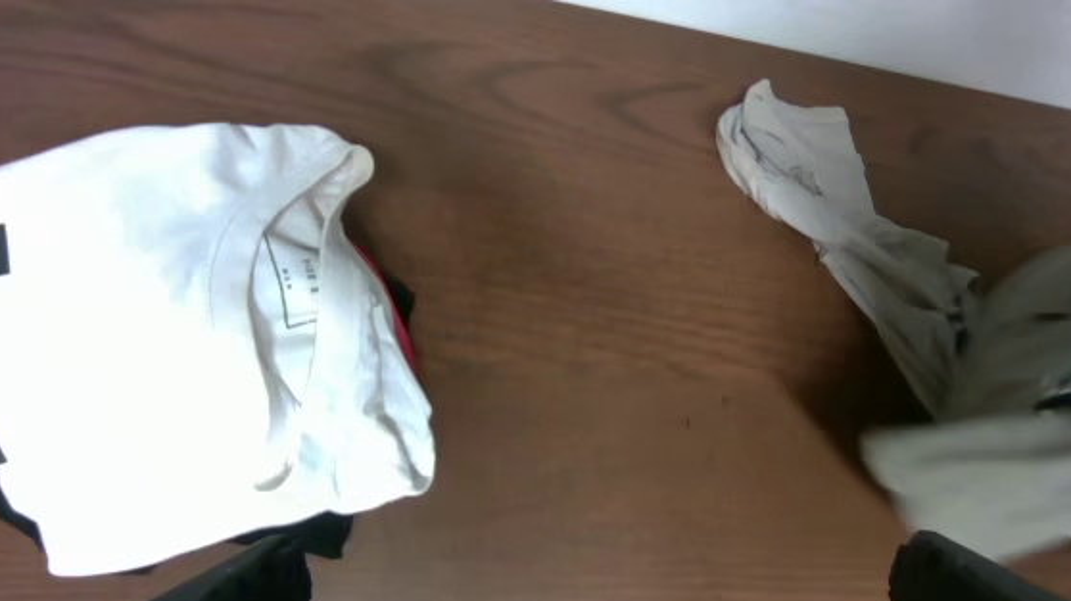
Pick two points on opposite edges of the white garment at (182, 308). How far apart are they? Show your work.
Real size ≈ 20.2 cm
Opposite edges: (141, 127), (235, 535)
Size in pixels = √((235 − 141)² + (535 − 127)²) = 419 px
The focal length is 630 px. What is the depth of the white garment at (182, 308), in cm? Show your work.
Depth = focal length × real size ÷ size in pixels = 630 × 20.2 ÷ 419 = 30.4 cm
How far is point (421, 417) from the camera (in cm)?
36.2
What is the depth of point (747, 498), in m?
0.484
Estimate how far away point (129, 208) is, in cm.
27.6
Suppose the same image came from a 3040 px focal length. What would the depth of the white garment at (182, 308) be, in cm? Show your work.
Depth = focal length × real size ÷ size in pixels = 3040 × 20.2 ÷ 419 = 146.6 cm
